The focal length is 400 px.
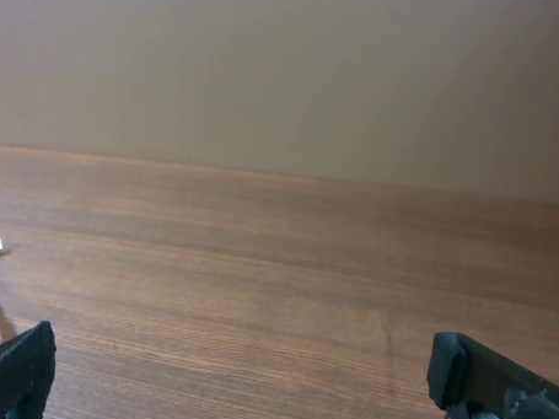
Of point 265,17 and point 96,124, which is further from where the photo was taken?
point 96,124

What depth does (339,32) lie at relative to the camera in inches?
20.69

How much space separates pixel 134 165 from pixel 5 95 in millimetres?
253

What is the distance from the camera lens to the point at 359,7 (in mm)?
509

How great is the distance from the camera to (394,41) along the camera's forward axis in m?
0.524

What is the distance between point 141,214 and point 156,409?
0.876 feet

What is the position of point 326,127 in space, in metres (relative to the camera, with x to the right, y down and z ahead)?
(0.067, -0.120, 0.588)

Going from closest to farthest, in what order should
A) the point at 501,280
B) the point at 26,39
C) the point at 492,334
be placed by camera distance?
the point at 492,334
the point at 501,280
the point at 26,39

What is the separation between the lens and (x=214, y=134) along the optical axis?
2.004 feet

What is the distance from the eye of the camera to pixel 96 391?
0.877ft

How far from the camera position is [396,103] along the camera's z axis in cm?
56.2

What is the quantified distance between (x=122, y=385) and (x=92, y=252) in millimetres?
173

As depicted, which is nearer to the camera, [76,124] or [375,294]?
[375,294]

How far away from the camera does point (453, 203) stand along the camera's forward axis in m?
0.567

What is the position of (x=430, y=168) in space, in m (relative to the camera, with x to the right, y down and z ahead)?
(0.220, -0.060, 0.601)

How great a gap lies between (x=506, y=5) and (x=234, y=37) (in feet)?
1.110

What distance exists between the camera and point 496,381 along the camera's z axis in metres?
0.078

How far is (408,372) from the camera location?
307 millimetres

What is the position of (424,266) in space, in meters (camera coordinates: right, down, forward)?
(0.151, 0.059, 0.431)

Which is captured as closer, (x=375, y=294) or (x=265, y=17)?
(x=375, y=294)

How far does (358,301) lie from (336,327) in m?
0.042

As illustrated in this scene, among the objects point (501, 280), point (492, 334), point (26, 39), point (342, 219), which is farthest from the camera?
point (26, 39)

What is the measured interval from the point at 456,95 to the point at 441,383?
0.530 metres
